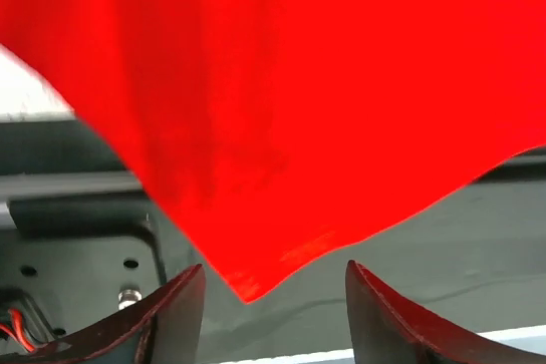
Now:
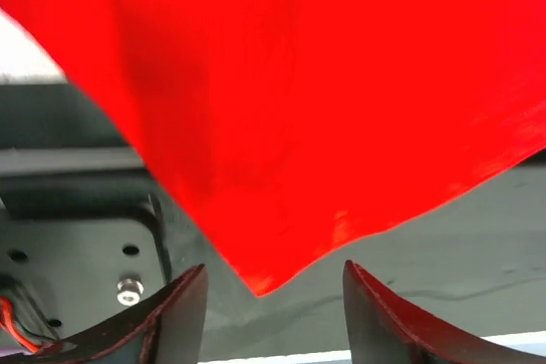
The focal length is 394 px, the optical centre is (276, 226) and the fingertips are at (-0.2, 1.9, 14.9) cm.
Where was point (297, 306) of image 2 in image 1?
[283, 311]
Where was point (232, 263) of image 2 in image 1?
[221, 272]
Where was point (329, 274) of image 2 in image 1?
[311, 280]
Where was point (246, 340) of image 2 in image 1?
[235, 344]
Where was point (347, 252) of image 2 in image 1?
[332, 258]
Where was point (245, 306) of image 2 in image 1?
[234, 312]
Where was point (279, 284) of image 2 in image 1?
[266, 290]
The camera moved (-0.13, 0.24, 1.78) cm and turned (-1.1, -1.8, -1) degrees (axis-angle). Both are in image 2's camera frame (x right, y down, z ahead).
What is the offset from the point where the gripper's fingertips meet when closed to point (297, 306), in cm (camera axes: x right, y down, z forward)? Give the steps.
Same point in image 1: (283, 311)
Lens distortion: small
Corrected for the turn = (283, 311) rotated by (1.1, 1.8, 1) degrees = (294, 303)
Parallax in x = 294 - 297 = -3 px, too small to triangulate
Estimated depth ≈ 19.0 cm
Right of the camera = (x - centre x) * depth / focal length = (297 - 276) * 19.0 / 394 = 1.0 cm
Down from the camera = (y - centre y) * depth / focal length = (306 - 226) * 19.0 / 394 = 3.9 cm
Offset = (right, down, depth) - fingertips = (1.0, 3.9, 19.0) - (-0.2, 1.9, 14.9) = (1.2, 2.0, 4.1) cm
Would closing now pinch that exact spot? no
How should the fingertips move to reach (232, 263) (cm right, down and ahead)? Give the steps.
Same point in image 1: (221, 272)
Lens distortion: small
Corrected for the turn = (221, 272) rotated by (1.1, 1.8, 1) degrees = (233, 263)
Parallax in x = 233 - 232 = 1 px, too small to triangulate
Estimated depth ≈ 16.3 cm
Right of the camera = (x - centre x) * depth / focal length = (232 - 276) * 16.3 / 394 = -1.8 cm
Down from the camera = (y - centre y) * depth / focal length = (263 - 226) * 16.3 / 394 = 1.5 cm
Offset = (right, down, depth) - fingertips = (-1.8, 1.5, 16.3) - (-0.2, 1.9, 14.9) = (-1.6, -0.4, 1.4) cm
Would closing now pinch that exact spot? maybe
